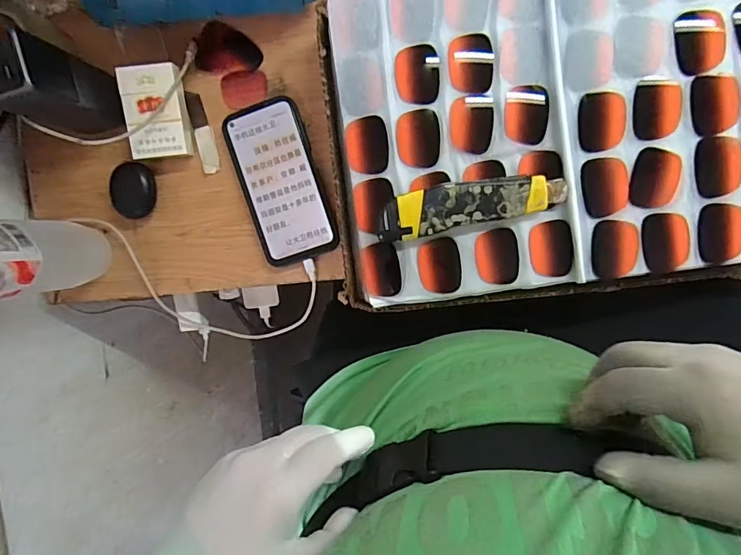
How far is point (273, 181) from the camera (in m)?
0.481
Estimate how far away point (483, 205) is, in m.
0.384
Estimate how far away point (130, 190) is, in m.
0.494
